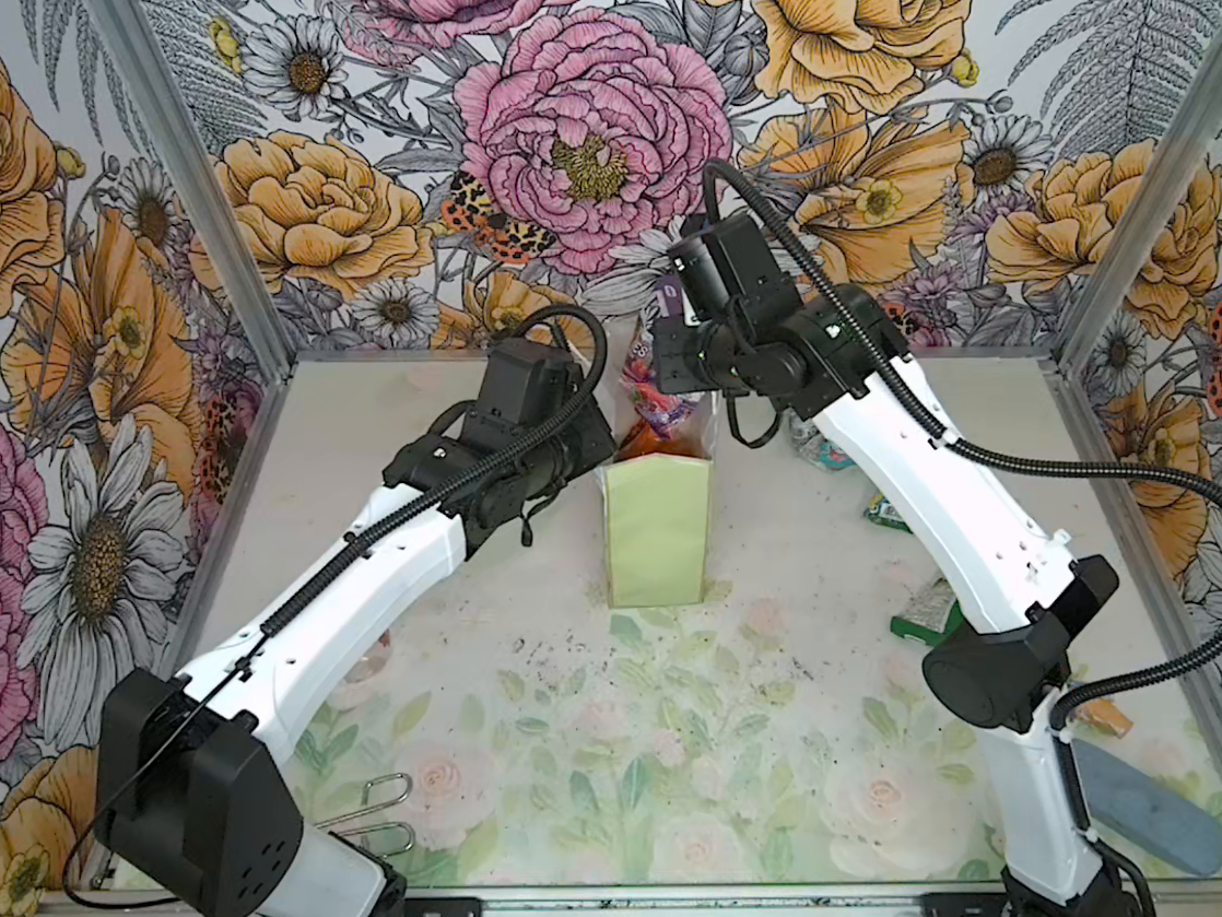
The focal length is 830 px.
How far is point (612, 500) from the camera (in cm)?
79.7
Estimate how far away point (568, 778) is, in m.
0.851
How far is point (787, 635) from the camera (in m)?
0.954
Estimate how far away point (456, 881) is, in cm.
79.2
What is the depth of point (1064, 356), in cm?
126.8
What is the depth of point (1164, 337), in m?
1.068
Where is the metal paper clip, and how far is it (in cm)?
(344, 821), 82.6 cm
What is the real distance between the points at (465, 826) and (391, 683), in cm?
17.9
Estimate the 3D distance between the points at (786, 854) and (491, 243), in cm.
81.4
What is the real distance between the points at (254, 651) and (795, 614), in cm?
65.7
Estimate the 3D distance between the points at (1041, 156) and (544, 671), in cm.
86.6
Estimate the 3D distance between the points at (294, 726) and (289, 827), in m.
0.060
